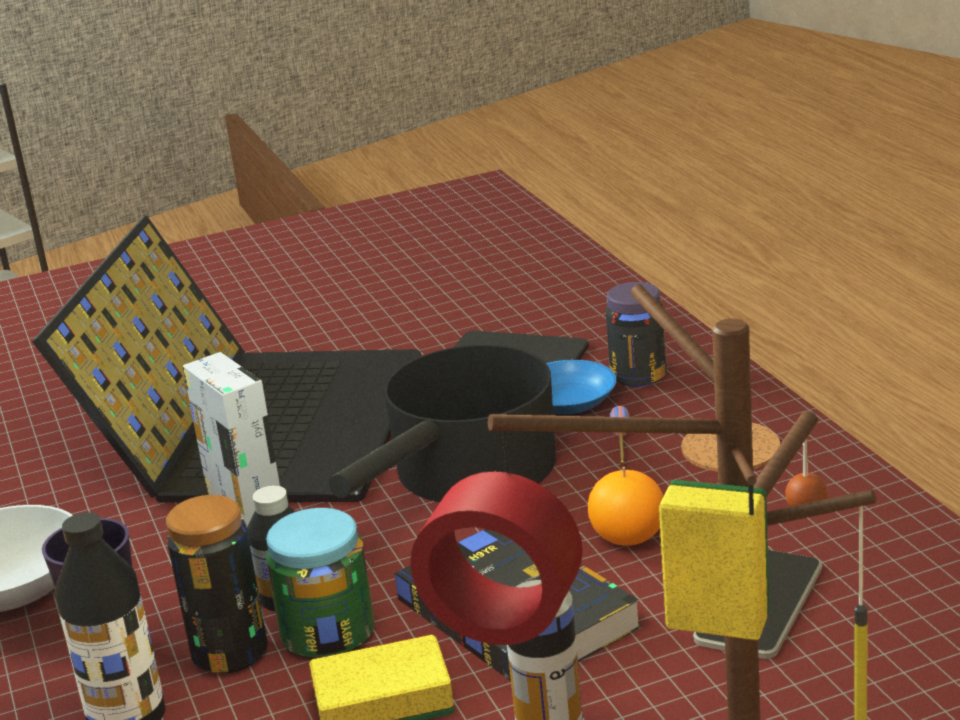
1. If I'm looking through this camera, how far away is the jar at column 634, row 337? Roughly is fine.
About 181cm from the camera.
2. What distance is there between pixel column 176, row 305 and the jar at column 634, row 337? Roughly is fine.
About 53cm, straight-line.
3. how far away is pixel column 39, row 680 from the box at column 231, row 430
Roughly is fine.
Around 28cm, point to point.
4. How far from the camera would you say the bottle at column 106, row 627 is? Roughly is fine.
I'd say 132cm.
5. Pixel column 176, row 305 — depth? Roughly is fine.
Approximately 191cm.
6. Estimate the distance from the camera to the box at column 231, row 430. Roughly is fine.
Approximately 155cm.
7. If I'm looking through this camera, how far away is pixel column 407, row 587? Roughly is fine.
Around 149cm.
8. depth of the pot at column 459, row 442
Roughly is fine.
162cm from the camera.
